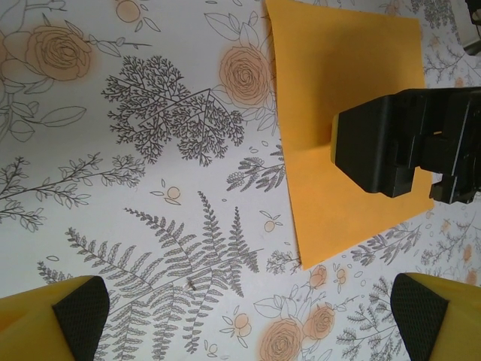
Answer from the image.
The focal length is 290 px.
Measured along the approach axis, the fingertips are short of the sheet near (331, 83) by 6.9 inches.
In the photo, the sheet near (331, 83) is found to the right of the gripper.
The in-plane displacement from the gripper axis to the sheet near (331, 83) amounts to 2.7 inches to the right and 1.6 inches up.
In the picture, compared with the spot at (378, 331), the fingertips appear higher.
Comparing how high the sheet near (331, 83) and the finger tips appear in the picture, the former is higher.
